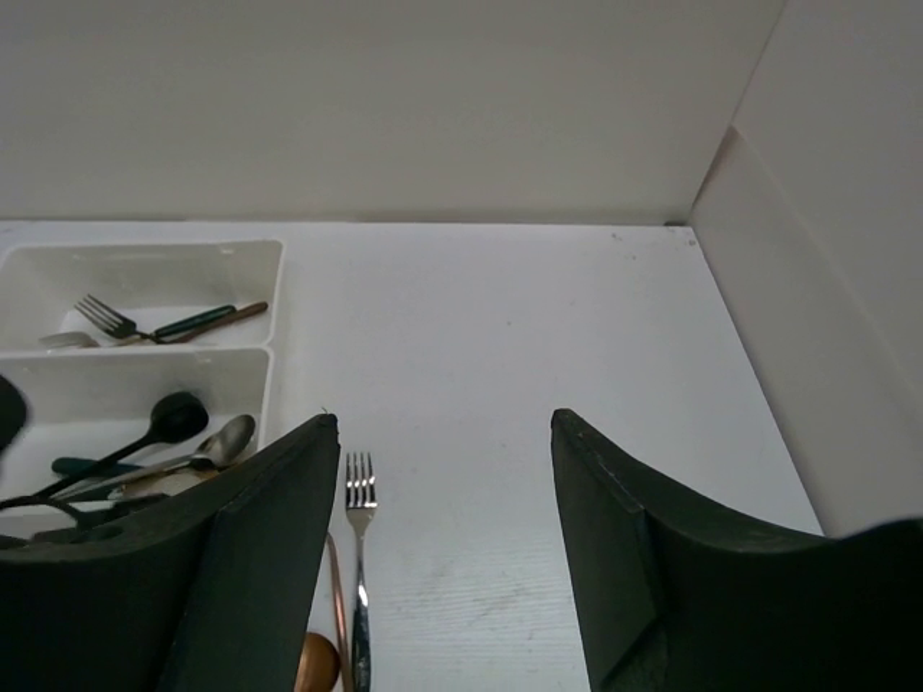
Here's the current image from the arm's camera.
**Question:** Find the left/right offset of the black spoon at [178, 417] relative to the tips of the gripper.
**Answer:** 25.0 cm left

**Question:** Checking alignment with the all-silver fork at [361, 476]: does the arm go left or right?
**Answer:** left

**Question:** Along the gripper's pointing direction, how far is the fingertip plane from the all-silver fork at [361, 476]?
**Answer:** 16.2 cm

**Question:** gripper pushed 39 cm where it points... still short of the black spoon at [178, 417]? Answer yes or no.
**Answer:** no

